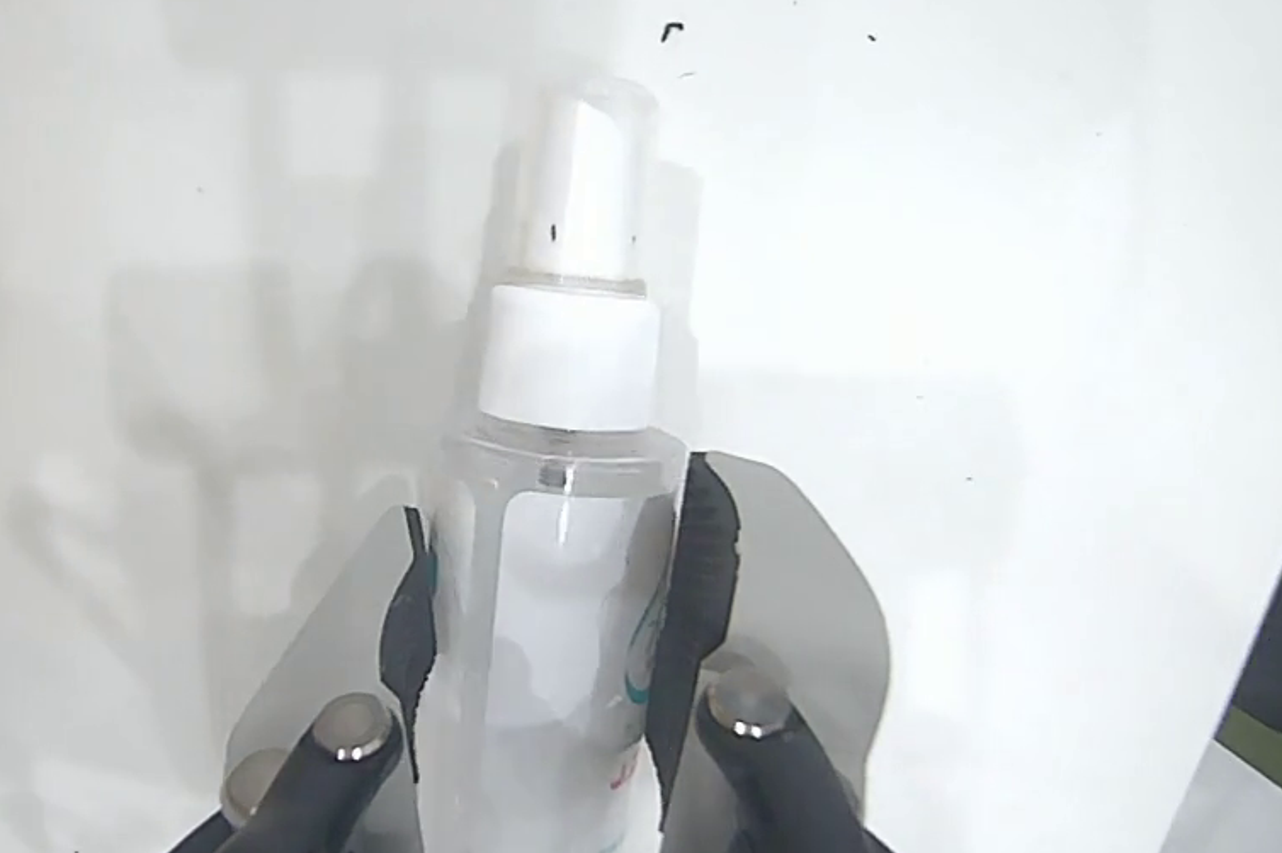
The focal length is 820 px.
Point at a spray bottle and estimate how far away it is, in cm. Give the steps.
Location: (556, 493)
Edges: (431, 512), (668, 549)
Size in the image = √((668 - 431)² + (549 - 512)²) = 240 px
Actual size ≈ 3.3 cm
Distance = focal length · actual size / size in the image = 820 · 3.3 / 240 = 11.3 cm
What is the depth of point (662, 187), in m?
0.142
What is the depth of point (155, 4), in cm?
14.8
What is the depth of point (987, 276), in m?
0.136
